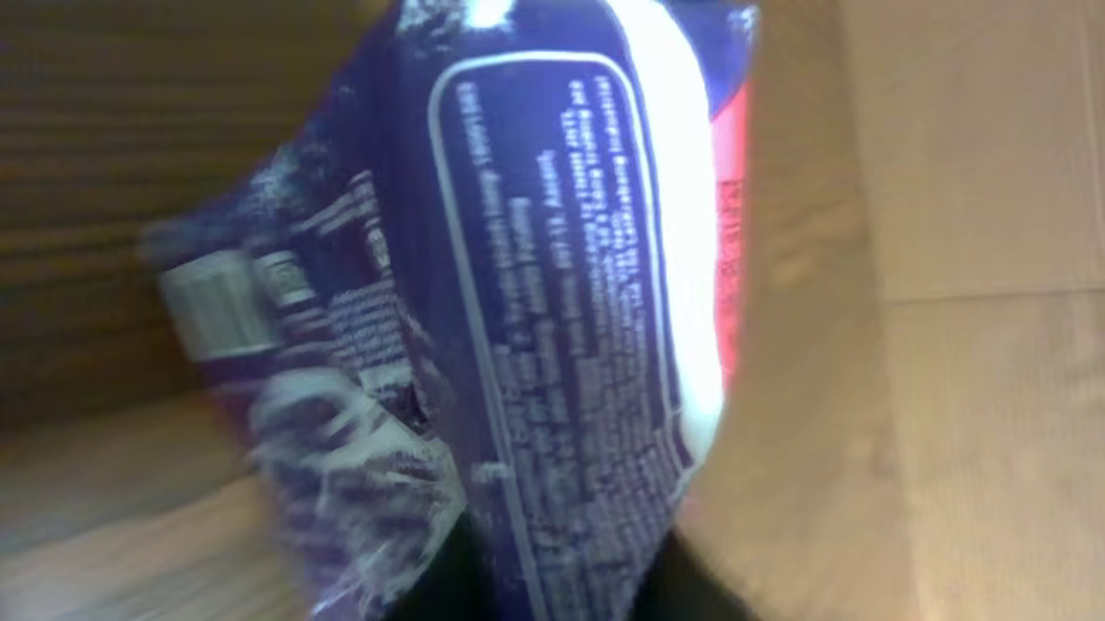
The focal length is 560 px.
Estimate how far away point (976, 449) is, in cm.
54.9
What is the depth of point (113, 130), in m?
0.13
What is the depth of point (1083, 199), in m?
0.47
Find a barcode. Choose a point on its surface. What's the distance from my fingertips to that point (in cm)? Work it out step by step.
Where the fingertips would meet: pixel (546, 513), depth ≈ 9.5 cm
Barcode: pixel (225, 326), depth ≈ 14.3 cm
Forward = object depth - fingertip depth = 14.3 - 9.5 = 4.8 cm
Right of the fingertips ≈ -8.2 cm
Down from the fingertips ≈ -3.0 cm
Total distance = sqrt(forward^2 + right^2 + down^2) = sqrt(4.8^2 + (-8.2)^2 + (-3.0)^2) = 10.0 cm
